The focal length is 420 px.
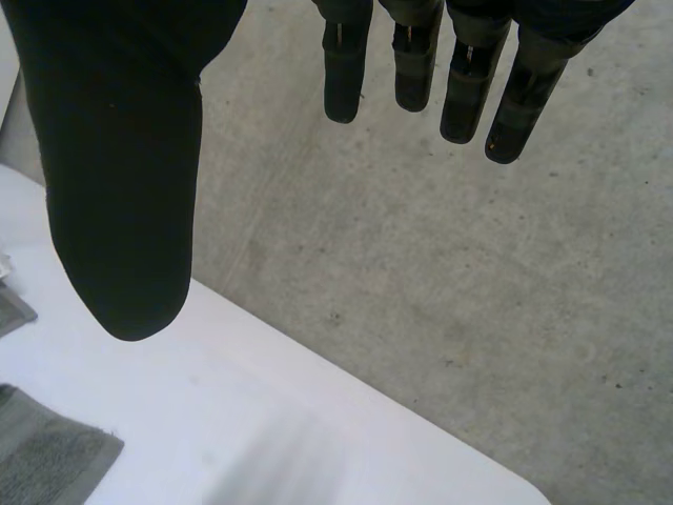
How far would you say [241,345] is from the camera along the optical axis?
2.100 ft

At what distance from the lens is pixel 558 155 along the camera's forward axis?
61.5cm

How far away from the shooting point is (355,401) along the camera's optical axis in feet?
2.148

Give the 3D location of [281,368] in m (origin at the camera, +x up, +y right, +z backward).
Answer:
(-0.184, -0.079, -0.637)

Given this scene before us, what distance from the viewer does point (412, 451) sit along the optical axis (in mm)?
613

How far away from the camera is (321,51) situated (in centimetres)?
68.2

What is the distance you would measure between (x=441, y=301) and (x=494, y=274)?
94 millimetres

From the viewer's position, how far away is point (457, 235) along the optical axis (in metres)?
0.660

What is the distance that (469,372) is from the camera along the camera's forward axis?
2.223 ft

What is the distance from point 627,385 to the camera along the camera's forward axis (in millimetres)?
625

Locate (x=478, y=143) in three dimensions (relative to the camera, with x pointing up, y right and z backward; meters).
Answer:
(0.163, 0.226, -0.639)

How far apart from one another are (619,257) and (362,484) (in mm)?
491

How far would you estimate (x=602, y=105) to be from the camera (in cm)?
59.5

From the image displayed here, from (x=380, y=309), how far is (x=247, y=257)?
0.254 metres

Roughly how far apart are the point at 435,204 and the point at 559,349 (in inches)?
11.71

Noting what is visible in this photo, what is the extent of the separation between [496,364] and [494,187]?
11.13 inches

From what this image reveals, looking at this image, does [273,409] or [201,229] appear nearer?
[273,409]

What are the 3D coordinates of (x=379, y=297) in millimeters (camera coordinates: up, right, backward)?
(-81, 78, -700)

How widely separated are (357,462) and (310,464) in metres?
0.073
